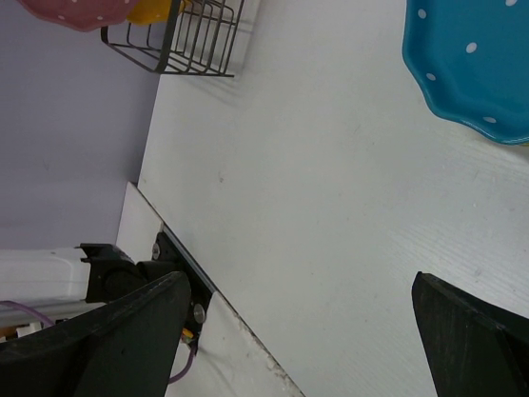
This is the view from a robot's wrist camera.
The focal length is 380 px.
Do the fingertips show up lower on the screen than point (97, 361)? No.
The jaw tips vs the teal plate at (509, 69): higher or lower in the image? Lower.
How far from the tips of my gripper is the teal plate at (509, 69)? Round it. 19 centimetres.
